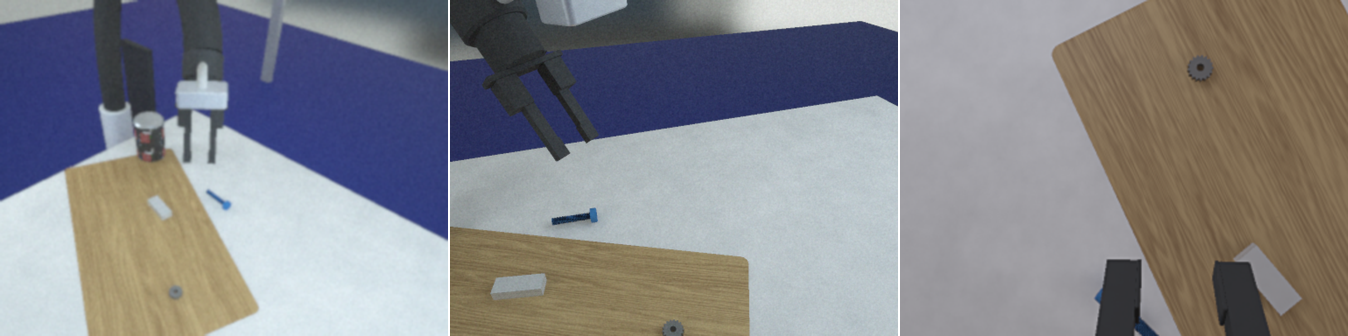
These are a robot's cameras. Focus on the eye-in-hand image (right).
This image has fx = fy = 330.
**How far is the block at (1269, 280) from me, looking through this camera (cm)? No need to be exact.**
About 29 cm.

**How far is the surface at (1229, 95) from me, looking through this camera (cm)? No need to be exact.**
Close to 31 cm.

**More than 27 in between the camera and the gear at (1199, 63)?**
No

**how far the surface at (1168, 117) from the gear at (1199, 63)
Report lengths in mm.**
The distance is about 58 mm.

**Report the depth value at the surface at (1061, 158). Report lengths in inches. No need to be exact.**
About 13 in.

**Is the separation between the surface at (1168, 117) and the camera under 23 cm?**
No

